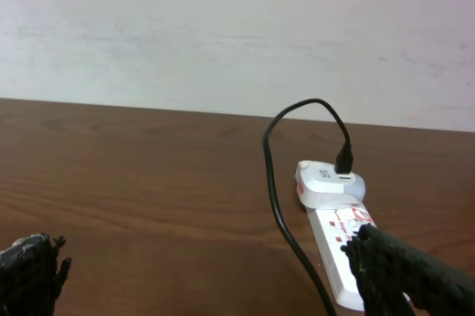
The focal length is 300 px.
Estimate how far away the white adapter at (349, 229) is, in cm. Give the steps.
Actual size ≈ 6.4 cm
Endpoints: (316, 241), (373, 221)
Size in the image = sqrt((373 - 316)^2 + (241 - 221)^2) = 60 px
Depth = focal length * actual size / size in the image = 300 * 6.4 / 60 = 32.0 cm
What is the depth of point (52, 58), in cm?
60.2
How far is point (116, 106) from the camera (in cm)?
63.8
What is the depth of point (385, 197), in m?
0.387
